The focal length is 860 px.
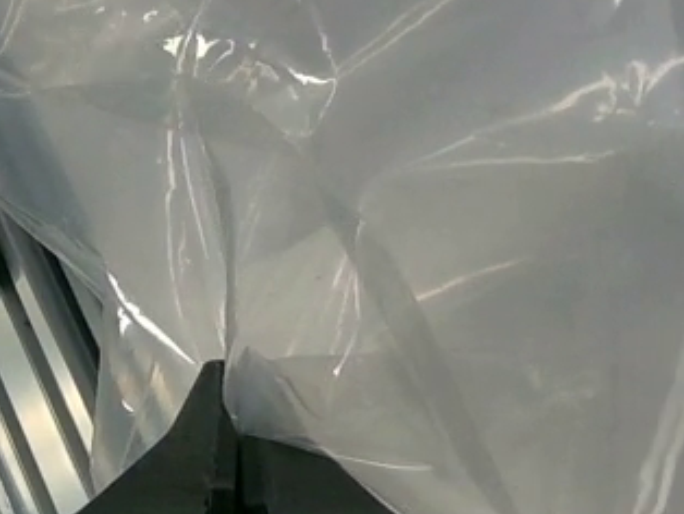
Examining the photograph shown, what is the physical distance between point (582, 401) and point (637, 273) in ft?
0.16

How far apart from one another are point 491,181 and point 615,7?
7.8 cm

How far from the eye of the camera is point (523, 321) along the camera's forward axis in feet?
1.06

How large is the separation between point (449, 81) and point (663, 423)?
146 millimetres

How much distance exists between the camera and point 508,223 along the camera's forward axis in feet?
1.07

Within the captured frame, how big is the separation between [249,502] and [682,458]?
25.7 cm

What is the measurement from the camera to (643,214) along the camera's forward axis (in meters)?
0.32

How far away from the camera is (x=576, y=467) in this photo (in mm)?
313

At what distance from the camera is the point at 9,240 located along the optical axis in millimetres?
415

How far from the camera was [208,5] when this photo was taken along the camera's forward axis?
1.140ft

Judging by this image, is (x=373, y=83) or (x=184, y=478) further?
(x=373, y=83)

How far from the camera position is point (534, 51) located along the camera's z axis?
33.0 cm

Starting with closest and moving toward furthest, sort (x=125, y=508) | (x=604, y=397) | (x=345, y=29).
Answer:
(x=125, y=508), (x=604, y=397), (x=345, y=29)

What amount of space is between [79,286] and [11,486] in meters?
0.10

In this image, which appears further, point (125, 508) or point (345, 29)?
point (345, 29)

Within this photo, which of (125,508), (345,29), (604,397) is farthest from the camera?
(345,29)

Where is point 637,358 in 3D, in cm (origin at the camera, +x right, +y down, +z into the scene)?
(10.4, 3.6, 31.4)

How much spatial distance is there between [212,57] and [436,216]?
0.11 meters

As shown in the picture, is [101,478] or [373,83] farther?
[101,478]

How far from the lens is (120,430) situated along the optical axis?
1.226 feet

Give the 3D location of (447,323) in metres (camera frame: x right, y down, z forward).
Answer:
(0.038, 0.025, 0.323)

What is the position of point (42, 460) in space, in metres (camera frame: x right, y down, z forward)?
(-0.144, 0.098, 0.397)

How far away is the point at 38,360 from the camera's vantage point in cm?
40.6
